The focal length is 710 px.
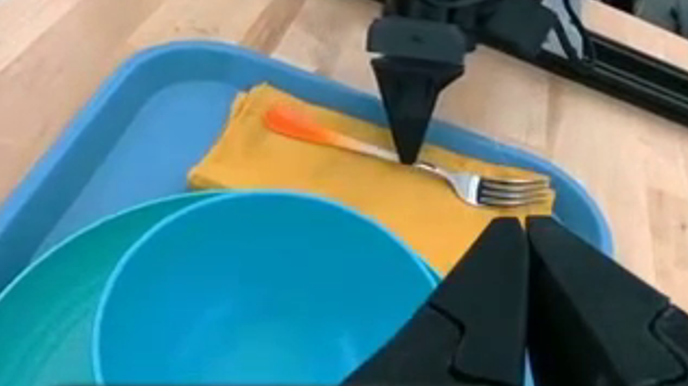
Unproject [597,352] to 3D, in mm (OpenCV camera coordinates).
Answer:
(24, 15, 66)

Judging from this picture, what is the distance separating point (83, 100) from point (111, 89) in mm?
29

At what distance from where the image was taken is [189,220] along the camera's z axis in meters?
0.331

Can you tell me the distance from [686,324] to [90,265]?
33.6 cm

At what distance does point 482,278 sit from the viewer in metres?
0.080

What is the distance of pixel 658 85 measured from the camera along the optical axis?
25.93 inches

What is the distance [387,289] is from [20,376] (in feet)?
0.540

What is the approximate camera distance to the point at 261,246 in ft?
1.180

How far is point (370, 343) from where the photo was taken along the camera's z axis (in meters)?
0.360

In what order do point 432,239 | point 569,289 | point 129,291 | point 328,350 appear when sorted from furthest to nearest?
1. point 432,239
2. point 328,350
3. point 129,291
4. point 569,289

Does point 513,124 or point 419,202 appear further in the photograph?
point 513,124

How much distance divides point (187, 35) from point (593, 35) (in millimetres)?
389

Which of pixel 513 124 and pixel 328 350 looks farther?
pixel 513 124

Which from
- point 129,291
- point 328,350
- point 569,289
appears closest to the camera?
point 569,289

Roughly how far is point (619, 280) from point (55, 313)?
324 millimetres

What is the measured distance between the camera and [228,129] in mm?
477

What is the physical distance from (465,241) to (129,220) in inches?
8.25

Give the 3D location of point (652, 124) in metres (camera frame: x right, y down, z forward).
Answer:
(0.295, -0.064, 0.633)

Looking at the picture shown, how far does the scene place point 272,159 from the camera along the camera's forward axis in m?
0.469

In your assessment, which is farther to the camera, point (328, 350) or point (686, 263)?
point (686, 263)

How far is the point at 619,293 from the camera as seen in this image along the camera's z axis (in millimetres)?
74

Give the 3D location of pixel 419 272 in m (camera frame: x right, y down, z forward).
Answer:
(0.038, 0.038, 0.345)

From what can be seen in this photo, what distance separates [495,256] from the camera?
0.087 m
